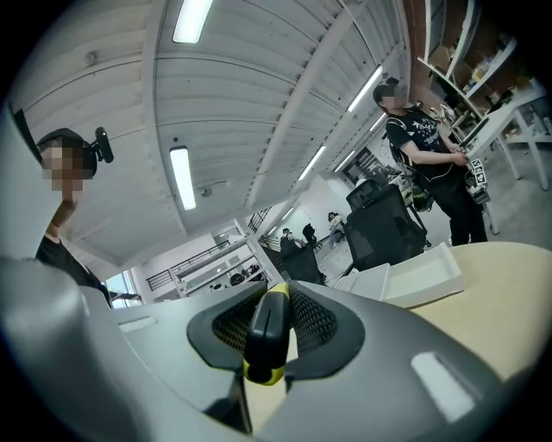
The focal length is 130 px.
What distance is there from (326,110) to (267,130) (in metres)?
1.511

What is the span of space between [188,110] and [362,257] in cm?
234.3

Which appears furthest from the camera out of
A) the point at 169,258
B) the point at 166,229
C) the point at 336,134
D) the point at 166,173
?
the point at 169,258

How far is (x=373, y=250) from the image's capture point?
2.850 ft

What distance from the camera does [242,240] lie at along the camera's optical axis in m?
3.284

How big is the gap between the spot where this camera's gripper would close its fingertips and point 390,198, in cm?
116.5

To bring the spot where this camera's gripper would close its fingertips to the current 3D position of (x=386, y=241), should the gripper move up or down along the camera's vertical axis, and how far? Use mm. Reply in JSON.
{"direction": "down", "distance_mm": 108}

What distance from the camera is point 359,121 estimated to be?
131.93 inches

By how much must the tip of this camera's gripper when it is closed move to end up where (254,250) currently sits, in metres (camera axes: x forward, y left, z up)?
(3.299, 0.619, -0.808)

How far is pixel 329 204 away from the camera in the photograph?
4934mm

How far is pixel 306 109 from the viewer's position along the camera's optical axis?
2.033 meters

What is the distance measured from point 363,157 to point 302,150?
365.3 cm

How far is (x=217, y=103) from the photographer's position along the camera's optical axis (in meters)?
1.199

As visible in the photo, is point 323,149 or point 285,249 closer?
point 285,249

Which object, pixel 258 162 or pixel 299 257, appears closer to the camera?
pixel 299 257

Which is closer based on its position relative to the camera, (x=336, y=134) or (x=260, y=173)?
(x=260, y=173)

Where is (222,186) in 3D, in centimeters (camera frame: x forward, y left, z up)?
(266.9, 120.2, 69.1)

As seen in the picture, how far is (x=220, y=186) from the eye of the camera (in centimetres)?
259.8

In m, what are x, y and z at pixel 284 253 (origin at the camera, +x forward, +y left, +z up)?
(1.538, -0.072, -0.418)

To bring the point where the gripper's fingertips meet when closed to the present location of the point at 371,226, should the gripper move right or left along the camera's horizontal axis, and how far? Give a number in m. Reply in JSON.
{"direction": "right", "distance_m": 0.726}

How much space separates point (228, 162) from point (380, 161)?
5.975m

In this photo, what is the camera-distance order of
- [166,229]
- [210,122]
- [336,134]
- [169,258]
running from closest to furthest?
[210,122], [166,229], [336,134], [169,258]

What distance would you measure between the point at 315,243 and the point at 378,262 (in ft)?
15.227

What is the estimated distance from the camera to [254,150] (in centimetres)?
233.3

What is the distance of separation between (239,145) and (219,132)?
1.521 ft

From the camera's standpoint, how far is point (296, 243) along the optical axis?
1.393 meters

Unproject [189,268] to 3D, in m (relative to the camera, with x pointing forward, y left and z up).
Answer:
(2.391, 1.912, -1.063)
